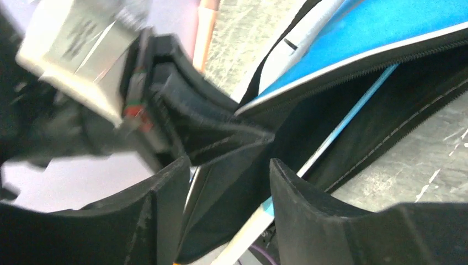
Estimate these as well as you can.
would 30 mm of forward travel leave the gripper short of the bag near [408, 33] Yes
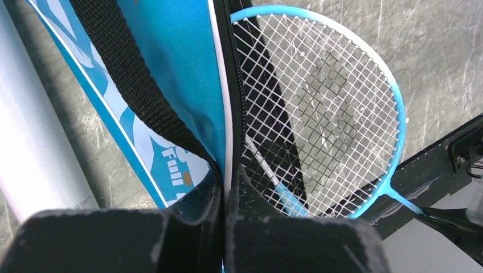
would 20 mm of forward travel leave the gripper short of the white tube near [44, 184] Yes
